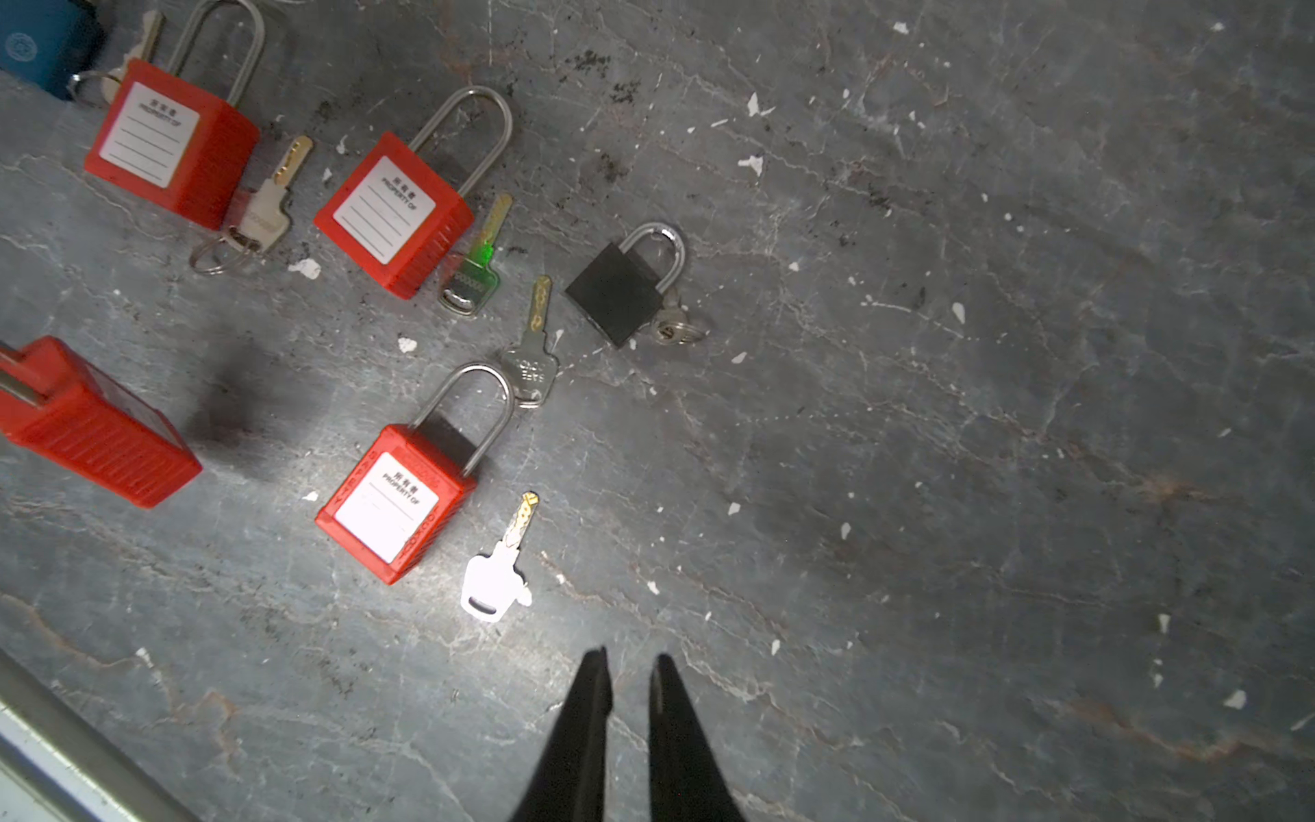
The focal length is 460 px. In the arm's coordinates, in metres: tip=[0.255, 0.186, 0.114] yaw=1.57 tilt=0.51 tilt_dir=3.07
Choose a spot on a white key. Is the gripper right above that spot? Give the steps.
White key: pixel (491, 580)
Going straight down, the gripper lands at: (614, 545)
Error right in the image ≈ -0.052 m
Error up in the image ≈ -0.013 m
Image right, in the arm's axes = (cos(yaw), sin(yaw)) = (cos(1.57), sin(1.57)) = (0.001, 1.000)
Image up, in the arm's axes = (-sin(yaw), cos(yaw)) = (-1.000, 0.001)
Move = error right × image right + error up × image up = -0.052 × (0.001, 1.000) + (-0.013) × (-1.000, 0.001) = (0.013, -0.052) m
Goal = tip + move = (0.255, 0.186) + (0.013, -0.052) = (0.268, 0.134) m
Length of the move = √(0.013² + (-0.052)²) = 0.054 m
Lined up (within 0.02 m)? 0.054 ≥ 0.02, so no
